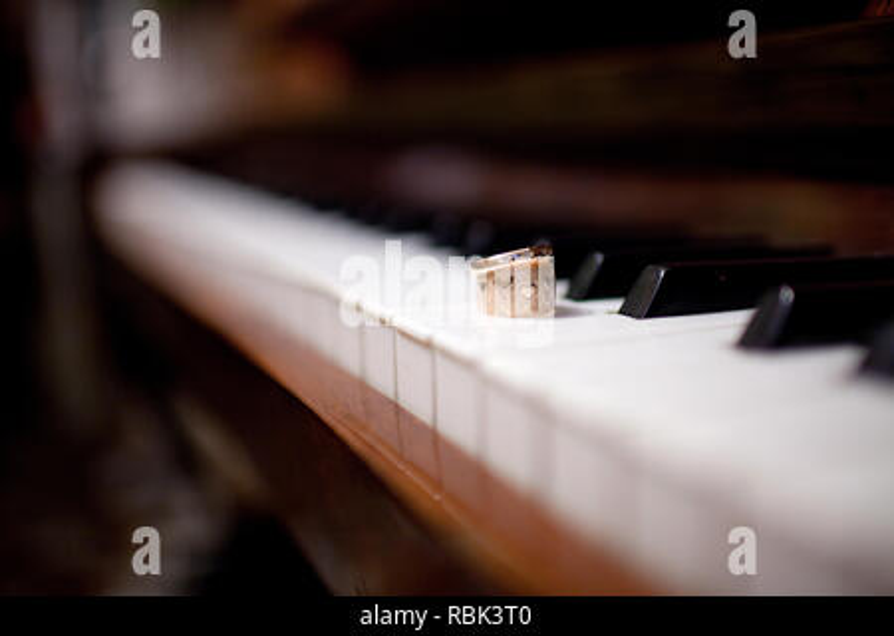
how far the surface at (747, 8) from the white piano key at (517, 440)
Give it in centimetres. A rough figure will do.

Around 21 centimetres

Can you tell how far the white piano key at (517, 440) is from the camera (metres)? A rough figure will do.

Around 0.25 metres

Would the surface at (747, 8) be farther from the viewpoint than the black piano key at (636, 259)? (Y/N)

Y

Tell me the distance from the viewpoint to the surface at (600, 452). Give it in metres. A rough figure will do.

Around 0.23 metres

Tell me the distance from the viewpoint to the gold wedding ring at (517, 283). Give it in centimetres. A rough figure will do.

Around 30 centimetres

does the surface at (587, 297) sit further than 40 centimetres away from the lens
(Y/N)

N

